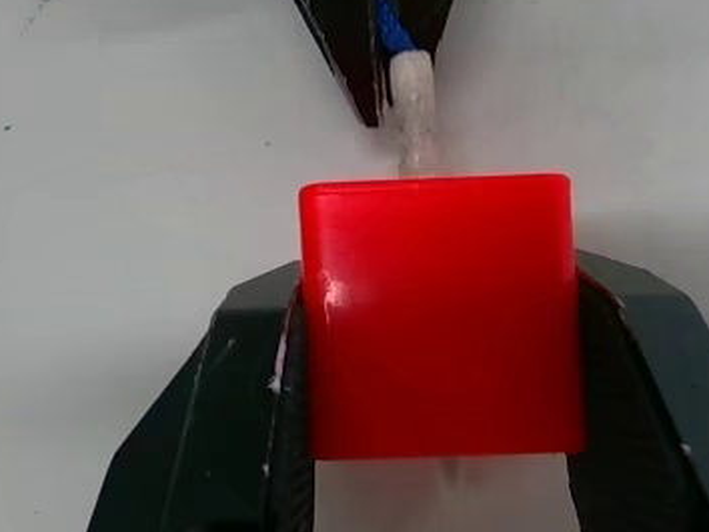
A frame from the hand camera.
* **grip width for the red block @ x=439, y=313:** 1.1 in
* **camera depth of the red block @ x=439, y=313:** 3.2 in
